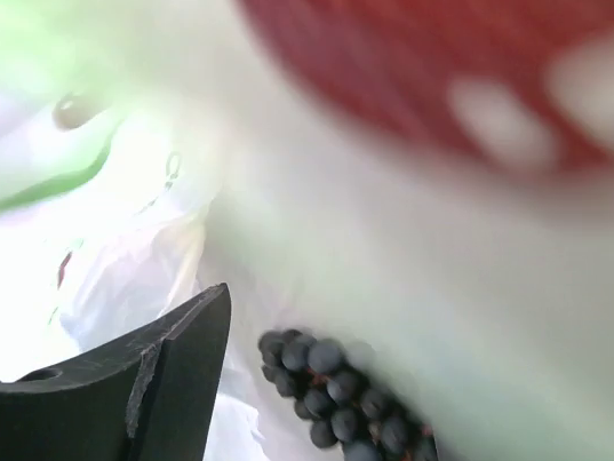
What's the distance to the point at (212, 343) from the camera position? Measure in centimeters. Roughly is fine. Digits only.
13
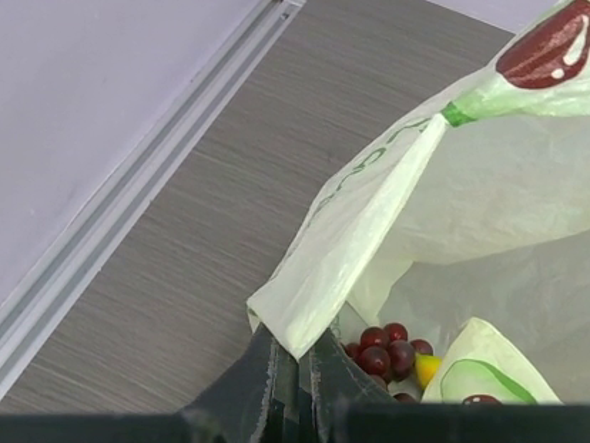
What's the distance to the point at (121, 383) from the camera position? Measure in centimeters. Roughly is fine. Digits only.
38
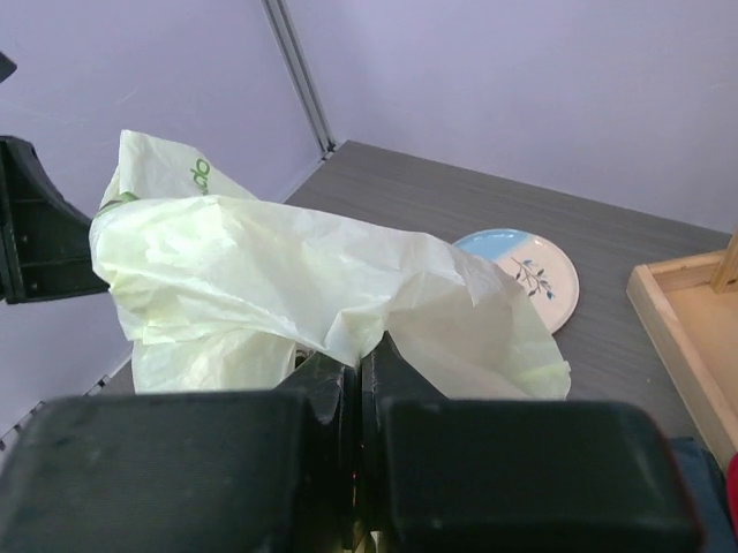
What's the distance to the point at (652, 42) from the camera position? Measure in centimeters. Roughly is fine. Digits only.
51
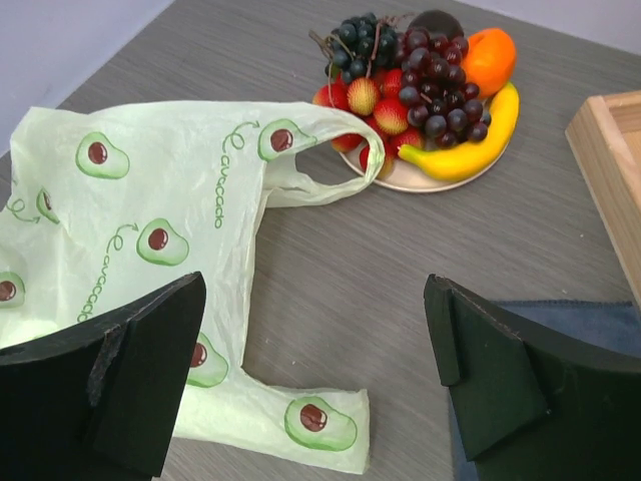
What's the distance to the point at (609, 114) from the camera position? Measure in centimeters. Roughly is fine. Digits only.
38
